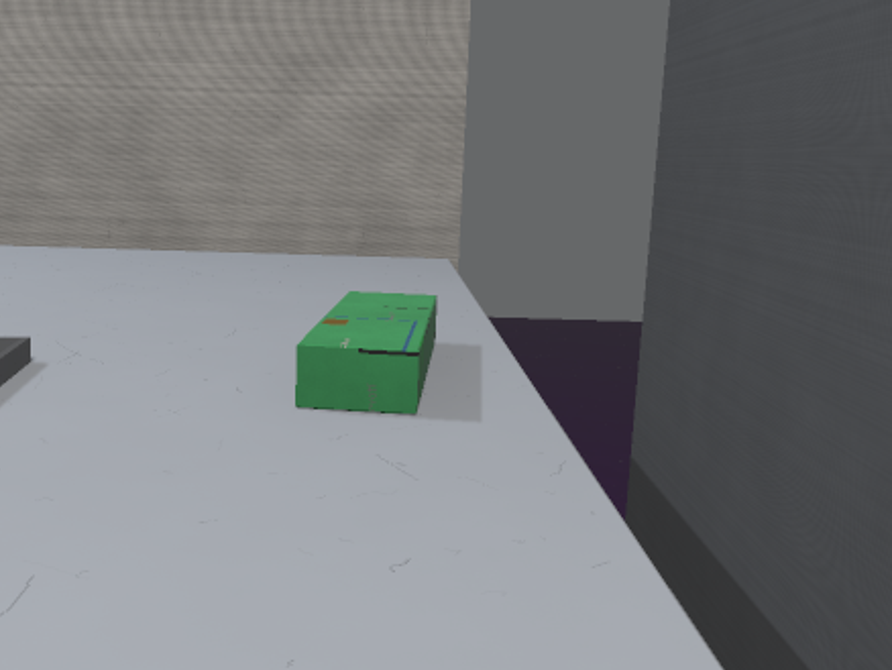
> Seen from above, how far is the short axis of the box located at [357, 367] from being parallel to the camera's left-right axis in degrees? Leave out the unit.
2
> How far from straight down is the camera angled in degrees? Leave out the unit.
79
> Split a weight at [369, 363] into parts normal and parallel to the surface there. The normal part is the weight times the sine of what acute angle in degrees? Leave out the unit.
0
